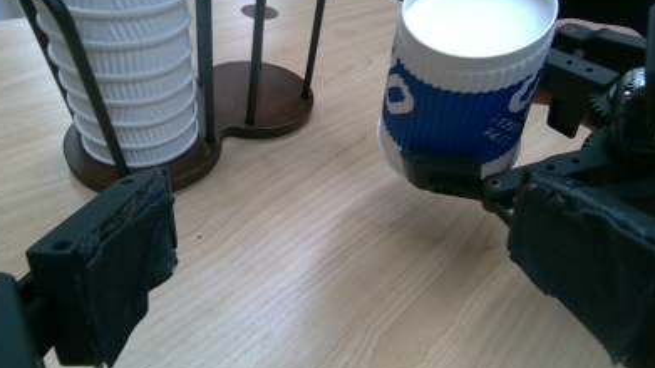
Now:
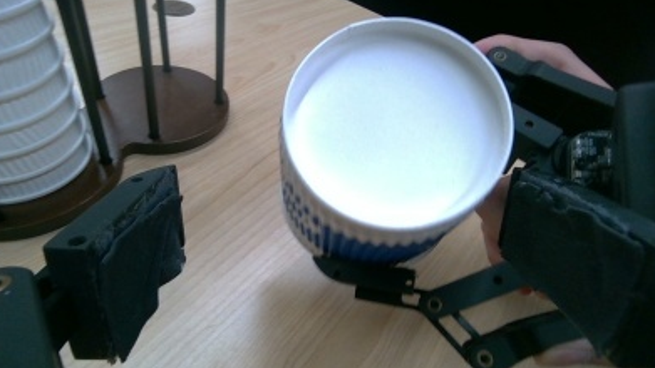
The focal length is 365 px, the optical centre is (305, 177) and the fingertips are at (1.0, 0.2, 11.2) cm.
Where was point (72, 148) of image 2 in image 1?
[187, 125]
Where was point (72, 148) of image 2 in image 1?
[187, 125]
